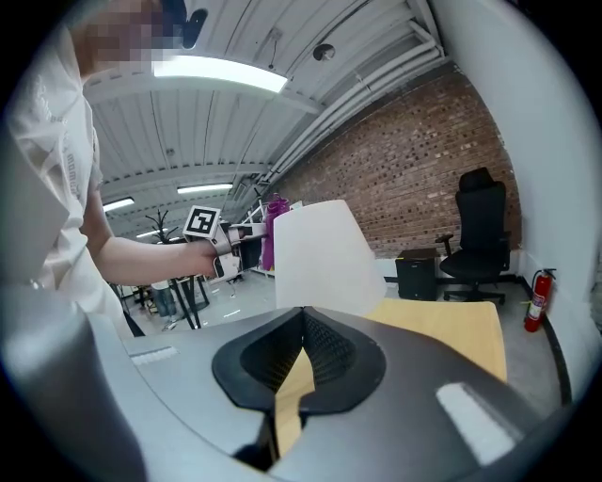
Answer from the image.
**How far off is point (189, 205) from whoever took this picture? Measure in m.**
About 3.48 m.

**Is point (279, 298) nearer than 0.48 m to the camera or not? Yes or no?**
Yes.

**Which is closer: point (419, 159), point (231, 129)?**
Point (419, 159).

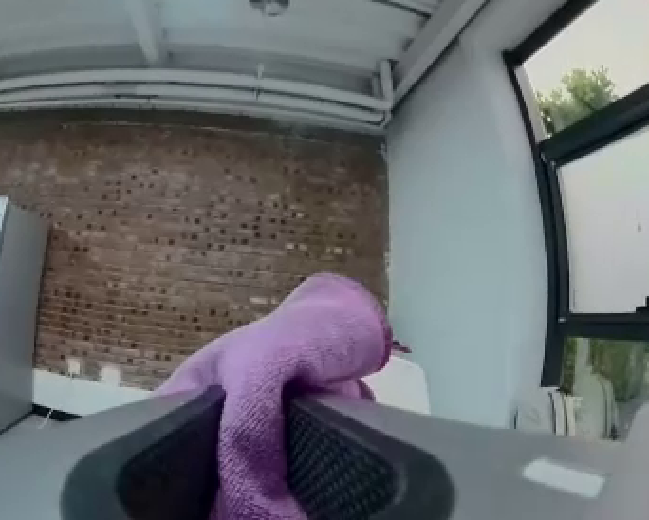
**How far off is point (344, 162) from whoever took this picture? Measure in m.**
About 2.30 m.

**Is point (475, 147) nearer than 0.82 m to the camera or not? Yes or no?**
No.

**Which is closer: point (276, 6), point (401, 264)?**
Point (276, 6).

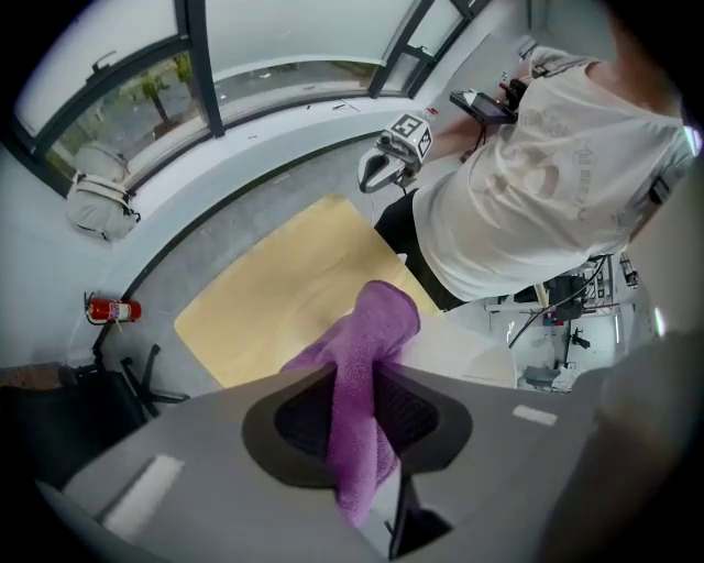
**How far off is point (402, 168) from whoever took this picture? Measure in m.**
About 0.31 m.

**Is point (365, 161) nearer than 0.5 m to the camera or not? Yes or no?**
Yes.

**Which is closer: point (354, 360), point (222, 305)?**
Point (354, 360).

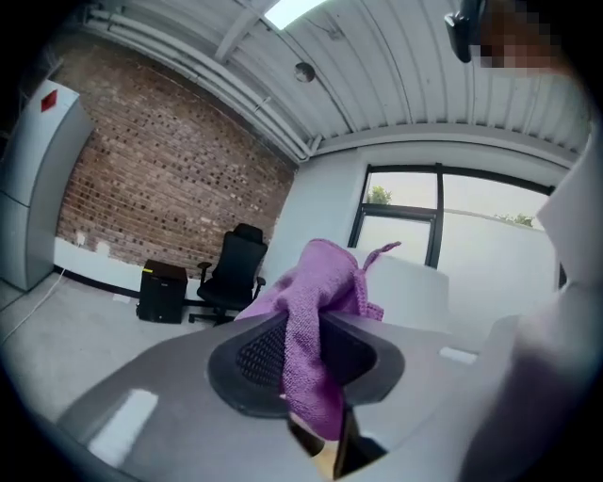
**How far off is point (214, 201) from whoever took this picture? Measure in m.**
About 1.50 m.

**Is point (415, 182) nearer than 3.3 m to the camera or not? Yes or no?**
Yes.

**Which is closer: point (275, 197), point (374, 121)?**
Point (374, 121).

